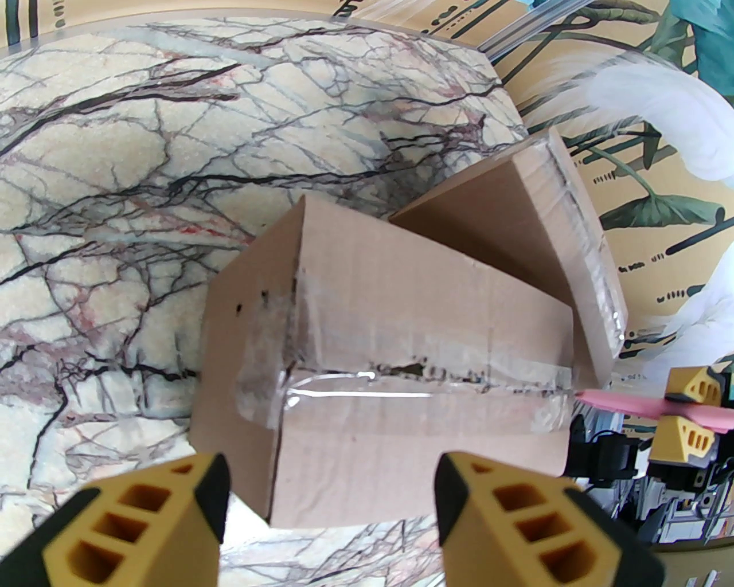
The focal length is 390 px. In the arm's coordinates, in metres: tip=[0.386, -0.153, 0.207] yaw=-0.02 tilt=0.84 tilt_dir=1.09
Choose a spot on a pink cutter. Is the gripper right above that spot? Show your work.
Pink cutter: pixel (600, 400)
Spot straight below the gripper: (243, 428)
Error right in the image ≈ 0.213 m
Error up in the image ≈ -0.008 m (measured parallel to the ground, though from here the point appears above the landing spot)
Image right, in the arm's axes = (cos(yaw), sin(yaw)) = (cos(-0.02), sin(-0.02)) = (1.000, -0.020)
Image up, in the arm's axes = (-sin(yaw), cos(yaw)) = (0.020, 1.000)
Move = error right · image right + error up · image up = 0.213 · (1.000, -0.020) + (-0.008) · (0.020, 1.000) = (0.213, -0.012) m
Goal = tip + move = (0.386, -0.153) + (0.213, -0.012) = (0.599, -0.165) m
Distance to move = √(0.213² + (-0.012)²) = 0.213 m
Lined up (within 0.02 m)? 0.213 ≥ 0.02, so no
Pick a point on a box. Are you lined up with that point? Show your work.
Box: pixel (363, 349)
Spot straight below the gripper: (243, 428)
Error right in the image ≈ 0.041 m
Error up in the image ≈ 0.033 m
Image right, in the arm's axes = (cos(yaw), sin(yaw)) = (cos(-0.02), sin(-0.02)) = (1.000, -0.020)
Image up, in the arm's axes = (-sin(yaw), cos(yaw)) = (0.020, 1.000)
Move = error right · image right + error up · image up = 0.041 · (1.000, -0.020) + 0.033 · (0.020, 1.000) = (0.042, 0.032) m
Goal = tip + move = (0.386, -0.153) + (0.042, 0.032) = (0.428, -0.121) m
Distance to move = √(0.042² + 0.032²) = 0.053 m
Lined up (within 0.02 m)? 0.053 ≥ 0.02, so no
